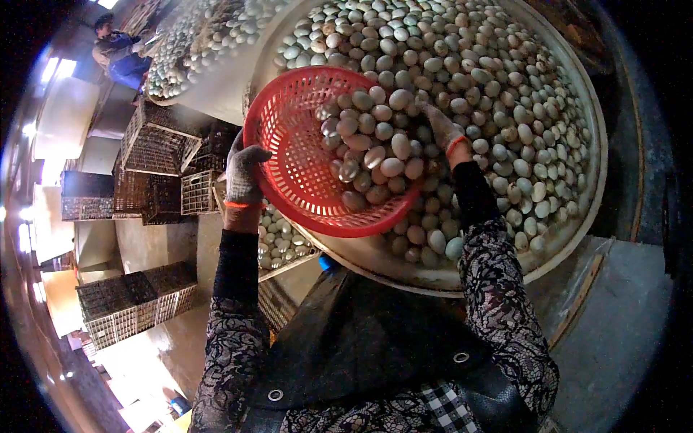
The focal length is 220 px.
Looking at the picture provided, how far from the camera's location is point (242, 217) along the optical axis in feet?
1.059

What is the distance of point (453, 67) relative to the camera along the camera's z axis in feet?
1.395

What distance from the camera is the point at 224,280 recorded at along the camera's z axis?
314mm

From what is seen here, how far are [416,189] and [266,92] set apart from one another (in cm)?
37.0

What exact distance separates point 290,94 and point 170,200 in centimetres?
160.8

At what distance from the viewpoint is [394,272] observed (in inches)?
17.64

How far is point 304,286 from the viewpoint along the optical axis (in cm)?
142.6

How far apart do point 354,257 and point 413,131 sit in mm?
310

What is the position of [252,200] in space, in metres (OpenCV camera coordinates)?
(-0.140, -0.034, 0.326)

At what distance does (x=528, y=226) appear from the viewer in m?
0.388

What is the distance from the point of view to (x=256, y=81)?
0.489 m

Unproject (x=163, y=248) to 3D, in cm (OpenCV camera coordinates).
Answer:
(-191.1, 27.8, 178.6)

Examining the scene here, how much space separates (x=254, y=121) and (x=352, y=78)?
0.867ft

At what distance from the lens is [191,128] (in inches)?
37.21

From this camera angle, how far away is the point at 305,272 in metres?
1.419

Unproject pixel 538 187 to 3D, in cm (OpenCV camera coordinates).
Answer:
(48.0, -8.5, 37.7)

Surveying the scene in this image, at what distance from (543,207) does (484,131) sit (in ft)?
0.802
